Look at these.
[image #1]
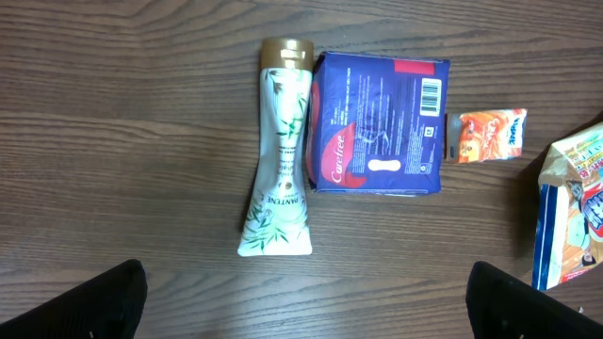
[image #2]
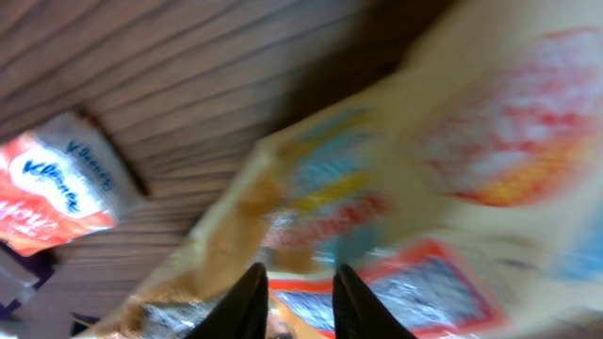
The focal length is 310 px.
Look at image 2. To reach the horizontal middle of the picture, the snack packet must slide right.
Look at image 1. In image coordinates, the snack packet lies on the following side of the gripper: right.
